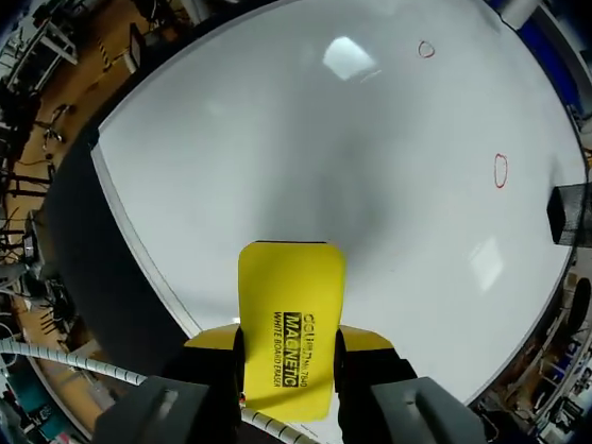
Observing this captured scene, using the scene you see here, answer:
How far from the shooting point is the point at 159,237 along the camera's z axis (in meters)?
0.17

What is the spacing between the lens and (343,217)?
0.17 meters

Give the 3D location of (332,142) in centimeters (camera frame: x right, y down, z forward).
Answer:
(2.9, -6.3, 17.0)

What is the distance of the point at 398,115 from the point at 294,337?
7.51 inches

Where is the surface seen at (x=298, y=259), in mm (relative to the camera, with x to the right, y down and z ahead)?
(1, 16, 93)

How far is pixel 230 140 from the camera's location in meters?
0.17

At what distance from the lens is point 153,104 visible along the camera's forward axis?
0.17 meters

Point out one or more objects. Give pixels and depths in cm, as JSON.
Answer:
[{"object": "eraser", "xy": [293, 327], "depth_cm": 8.7}]

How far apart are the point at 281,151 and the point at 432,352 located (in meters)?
0.24

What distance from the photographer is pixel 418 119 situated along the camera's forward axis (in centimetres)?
17.0

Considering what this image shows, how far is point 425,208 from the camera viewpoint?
169 millimetres

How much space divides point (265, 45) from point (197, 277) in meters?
0.23

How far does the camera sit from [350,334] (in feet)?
0.29

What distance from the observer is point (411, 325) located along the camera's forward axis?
168 mm

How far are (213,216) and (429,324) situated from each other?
8.55 inches
